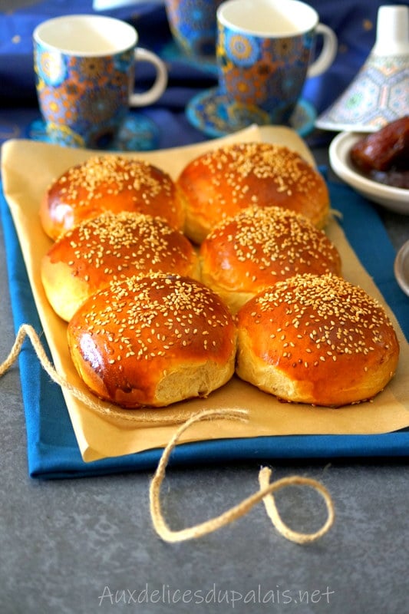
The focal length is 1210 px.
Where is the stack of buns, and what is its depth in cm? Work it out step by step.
Position in the image: (212, 284)
Endpoints: (43, 226), (396, 339)
Span in the image = √((396 − 43)² + (339 − 226)²) = 371 px
True span ≈ 23.6 cm
Depth = focal length × true span ÷ span in the image = 1210 × 23.6 ÷ 371 = 77.0 cm
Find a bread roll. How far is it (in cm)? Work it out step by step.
Position in the image: (153, 341)
Endpoints: (69, 345), (235, 338)
Span in the image = √((235 − 69)² + (345 − 338)²) = 166 px
True span ≈ 9.8 cm
Depth = focal length × true span ÷ span in the image = 1210 × 9.8 ÷ 166 = 71.4 cm
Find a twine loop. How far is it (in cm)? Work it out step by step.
Position in the image: (243, 504)
Endpoints: (153, 480), (334, 513)
Span in the image = √((334 − 153)² + (513 − 480)²) = 184 px
True span ≈ 9.9 cm
Depth = focal length × true span ÷ span in the image = 1210 × 9.9 ÷ 184 = 65.1 cm
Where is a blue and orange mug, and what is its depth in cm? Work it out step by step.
Position in the image: (90, 77)
Endpoints: (87, 146), (93, 16)
Span in the image = √((93 − 87)² + (146 − 16)²) = 130 px
True span ≈ 10.1 cm
Depth = focal length × true span ÷ span in the image = 1210 × 10.1 ÷ 130 = 94.0 cm
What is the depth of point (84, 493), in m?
0.673
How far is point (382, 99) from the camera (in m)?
0.962
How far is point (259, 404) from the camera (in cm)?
72.0
